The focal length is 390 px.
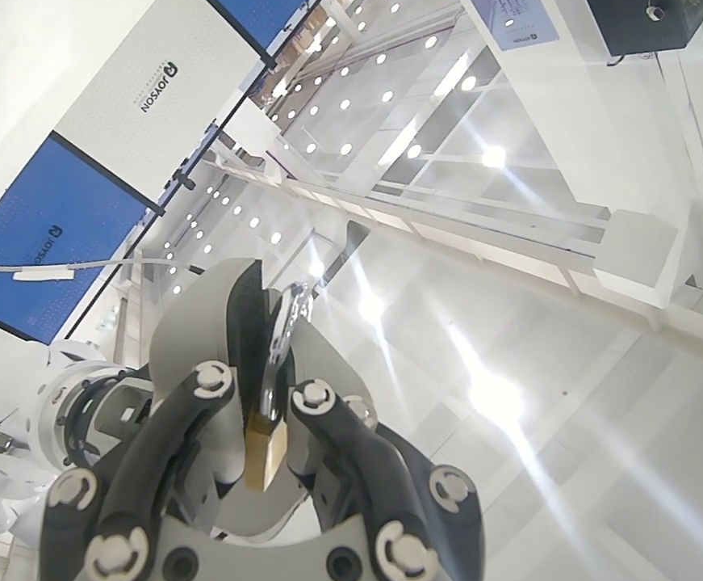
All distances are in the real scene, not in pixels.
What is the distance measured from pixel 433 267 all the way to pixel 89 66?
534.3 centimetres

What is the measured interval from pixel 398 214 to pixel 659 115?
104.12 inches

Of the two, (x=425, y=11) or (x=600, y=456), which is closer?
(x=600, y=456)

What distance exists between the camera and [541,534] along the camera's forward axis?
12.332 feet

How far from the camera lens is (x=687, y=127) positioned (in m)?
3.738

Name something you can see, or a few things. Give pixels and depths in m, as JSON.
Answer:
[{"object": "lock", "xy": [263, 446], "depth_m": 0.113}]

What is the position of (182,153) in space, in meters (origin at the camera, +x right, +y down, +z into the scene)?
(-1.264, -1.051, 2.762)

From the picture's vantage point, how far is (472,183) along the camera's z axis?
5192 mm

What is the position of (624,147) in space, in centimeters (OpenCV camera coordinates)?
(230.5, -121.2, 366.4)

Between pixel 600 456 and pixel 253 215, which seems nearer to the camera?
pixel 600 456

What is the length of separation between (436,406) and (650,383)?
2.054 meters

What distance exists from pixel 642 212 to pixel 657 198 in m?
0.227

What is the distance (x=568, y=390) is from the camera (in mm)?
4421

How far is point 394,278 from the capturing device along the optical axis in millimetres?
5707

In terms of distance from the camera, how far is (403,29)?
4.884 metres

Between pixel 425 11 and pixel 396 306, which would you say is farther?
pixel 396 306

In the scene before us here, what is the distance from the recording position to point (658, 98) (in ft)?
11.942

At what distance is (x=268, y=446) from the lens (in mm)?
113
